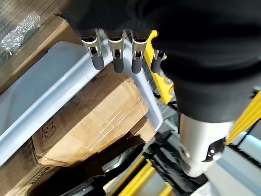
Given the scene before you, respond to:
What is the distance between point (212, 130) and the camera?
0.267ft

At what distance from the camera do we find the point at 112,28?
0.076m

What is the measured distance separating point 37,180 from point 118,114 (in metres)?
0.187

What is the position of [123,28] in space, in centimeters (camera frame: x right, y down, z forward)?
(-0.6, -4.5, 7.6)

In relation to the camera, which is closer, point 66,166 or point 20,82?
point 66,166

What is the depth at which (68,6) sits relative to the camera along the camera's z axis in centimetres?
7.0

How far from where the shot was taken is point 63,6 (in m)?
0.070

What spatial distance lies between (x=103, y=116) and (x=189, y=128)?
174 millimetres

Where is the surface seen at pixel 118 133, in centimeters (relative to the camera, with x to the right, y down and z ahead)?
(-3.7, 7.7, 29.8)

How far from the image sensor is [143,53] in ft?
0.404

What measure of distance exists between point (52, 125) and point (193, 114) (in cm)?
23.2

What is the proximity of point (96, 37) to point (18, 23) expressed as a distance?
0.547 m

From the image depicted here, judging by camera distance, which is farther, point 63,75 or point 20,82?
point 20,82

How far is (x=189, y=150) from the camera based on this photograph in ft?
0.348

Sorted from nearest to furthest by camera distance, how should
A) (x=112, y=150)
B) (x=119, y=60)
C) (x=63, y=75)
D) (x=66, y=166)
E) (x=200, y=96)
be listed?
1. (x=200, y=96)
2. (x=119, y=60)
3. (x=63, y=75)
4. (x=66, y=166)
5. (x=112, y=150)

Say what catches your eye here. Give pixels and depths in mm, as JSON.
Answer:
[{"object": "box", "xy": [93, 119], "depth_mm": 224}]

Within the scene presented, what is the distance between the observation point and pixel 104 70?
0.774 feet

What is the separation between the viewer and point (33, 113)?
17.8 cm
